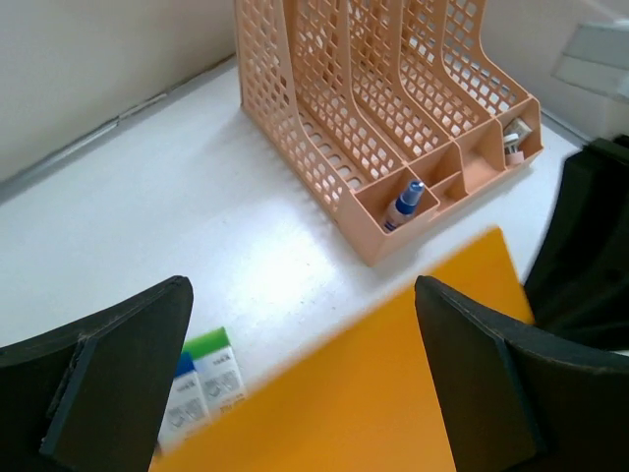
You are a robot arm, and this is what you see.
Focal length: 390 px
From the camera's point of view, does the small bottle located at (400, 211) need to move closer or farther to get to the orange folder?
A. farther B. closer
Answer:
B
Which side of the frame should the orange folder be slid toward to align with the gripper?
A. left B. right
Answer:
A
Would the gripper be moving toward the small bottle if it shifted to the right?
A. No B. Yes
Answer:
B
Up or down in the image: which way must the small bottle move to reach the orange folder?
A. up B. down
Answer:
B
